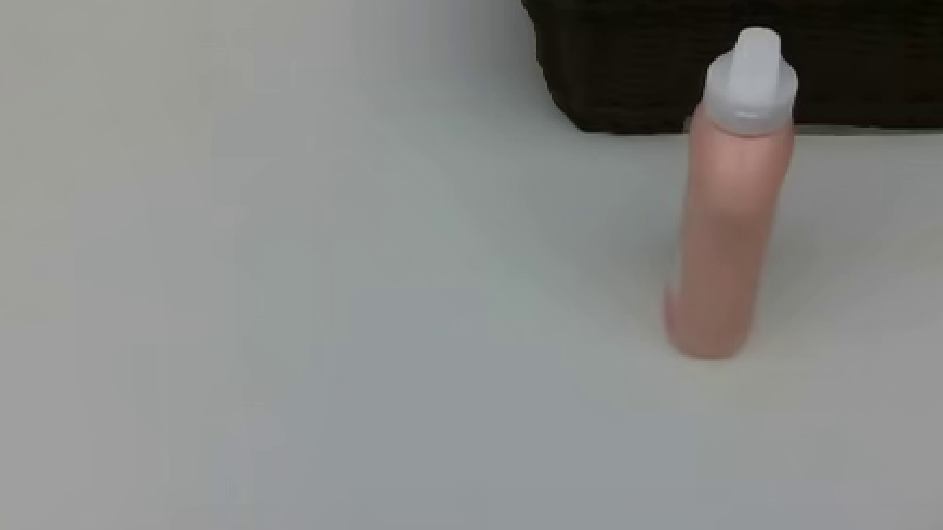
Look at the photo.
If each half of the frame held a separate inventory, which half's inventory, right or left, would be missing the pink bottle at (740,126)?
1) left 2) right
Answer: 1)
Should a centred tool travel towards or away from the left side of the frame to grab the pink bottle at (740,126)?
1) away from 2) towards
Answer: 1)
